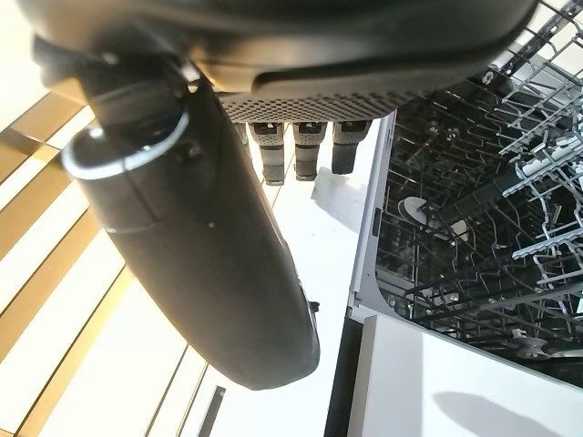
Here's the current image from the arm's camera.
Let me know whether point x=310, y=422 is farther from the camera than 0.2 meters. No
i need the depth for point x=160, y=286 Approx. 0.061 meters
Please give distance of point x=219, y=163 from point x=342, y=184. Approx. 0.156 meters
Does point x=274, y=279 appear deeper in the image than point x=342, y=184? No
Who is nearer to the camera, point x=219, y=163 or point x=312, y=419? Point x=219, y=163
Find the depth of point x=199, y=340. Approx. 0.071 meters
